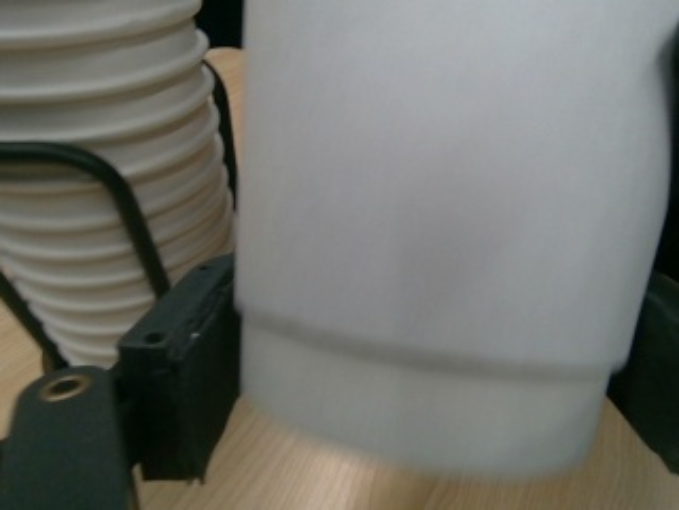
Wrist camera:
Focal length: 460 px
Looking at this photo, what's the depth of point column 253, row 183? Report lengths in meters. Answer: 0.066
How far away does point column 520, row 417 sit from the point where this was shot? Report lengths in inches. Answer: 2.4
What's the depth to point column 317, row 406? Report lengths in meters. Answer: 0.064
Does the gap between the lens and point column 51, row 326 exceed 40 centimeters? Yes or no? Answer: No
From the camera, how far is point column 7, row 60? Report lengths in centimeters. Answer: 11.7
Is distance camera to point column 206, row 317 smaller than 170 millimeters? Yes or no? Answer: Yes
